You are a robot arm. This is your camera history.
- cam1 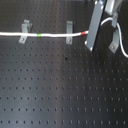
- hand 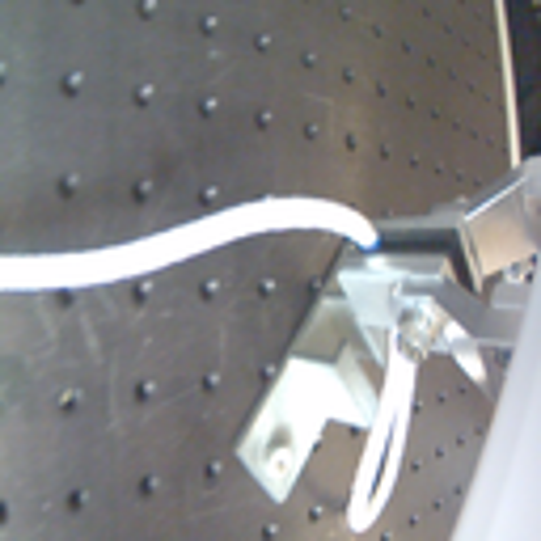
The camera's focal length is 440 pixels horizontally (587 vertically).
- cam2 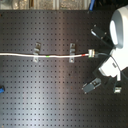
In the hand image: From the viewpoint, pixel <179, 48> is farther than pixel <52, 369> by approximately 2.7 centimeters.
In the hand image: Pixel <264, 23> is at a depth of 17.0 centimeters.
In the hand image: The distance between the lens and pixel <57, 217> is 12.3 centimeters.
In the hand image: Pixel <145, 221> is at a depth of 14.0 centimeters.
